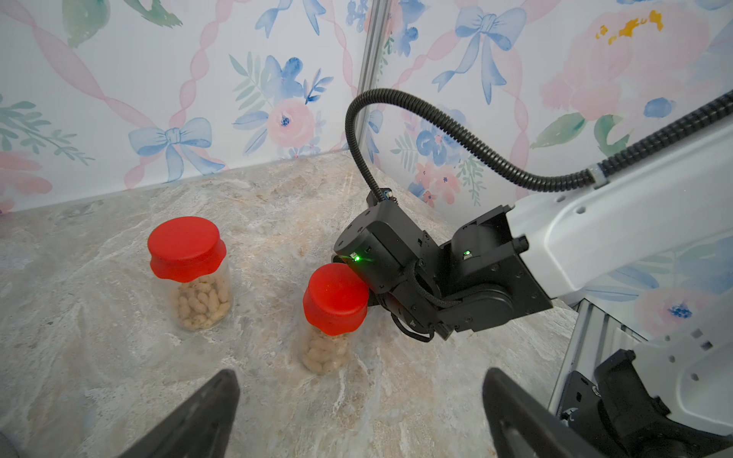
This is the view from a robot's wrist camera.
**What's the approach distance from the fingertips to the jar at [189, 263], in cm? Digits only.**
15.3

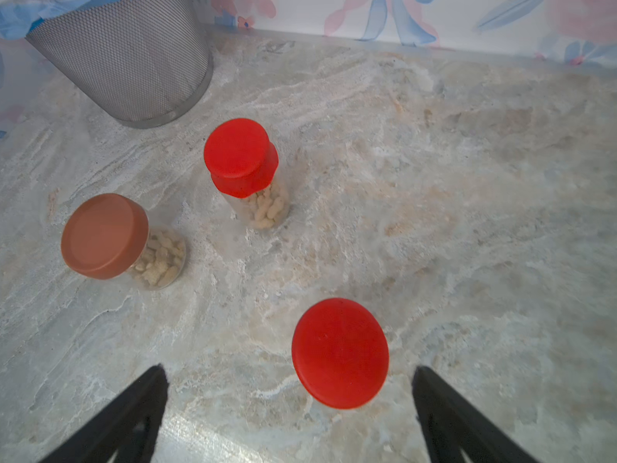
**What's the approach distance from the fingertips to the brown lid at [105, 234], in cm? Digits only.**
16.9

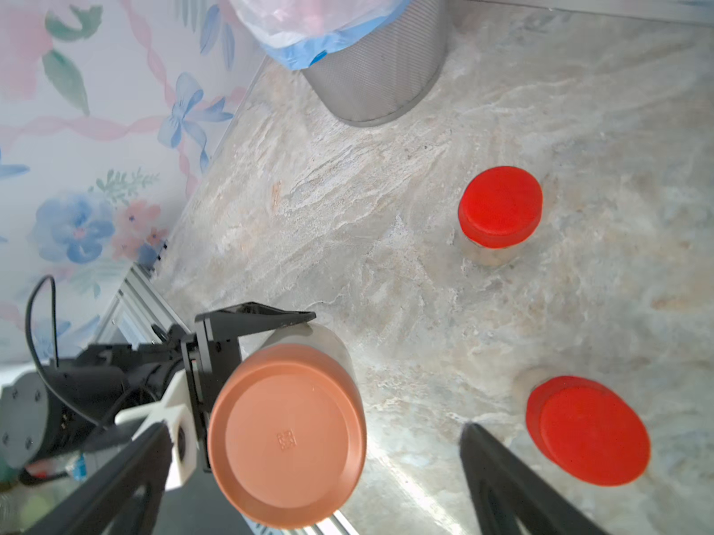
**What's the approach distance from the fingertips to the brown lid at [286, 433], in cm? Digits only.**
3.7

